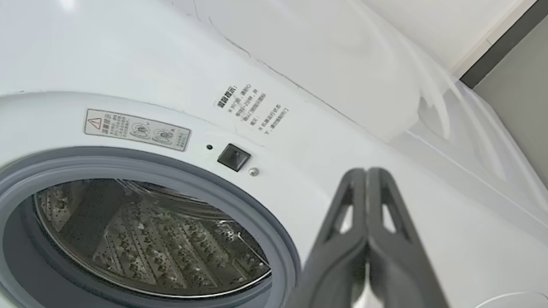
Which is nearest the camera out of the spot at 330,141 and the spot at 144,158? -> spot at 330,141
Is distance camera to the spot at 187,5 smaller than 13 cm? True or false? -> false
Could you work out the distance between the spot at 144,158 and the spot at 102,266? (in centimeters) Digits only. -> 34.2
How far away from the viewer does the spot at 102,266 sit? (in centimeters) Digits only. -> 66.2
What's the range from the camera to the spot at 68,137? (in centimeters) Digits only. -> 38.5
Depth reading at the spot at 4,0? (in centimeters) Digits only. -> 30.1
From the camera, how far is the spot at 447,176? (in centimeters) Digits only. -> 36.3
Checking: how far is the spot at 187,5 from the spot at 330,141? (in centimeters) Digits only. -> 14.4
